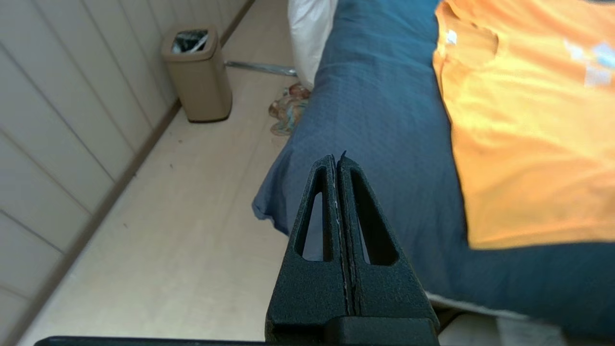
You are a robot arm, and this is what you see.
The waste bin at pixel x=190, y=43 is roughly 17.6 centimeters across.
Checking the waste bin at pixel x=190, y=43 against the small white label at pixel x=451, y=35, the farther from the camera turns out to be the waste bin.
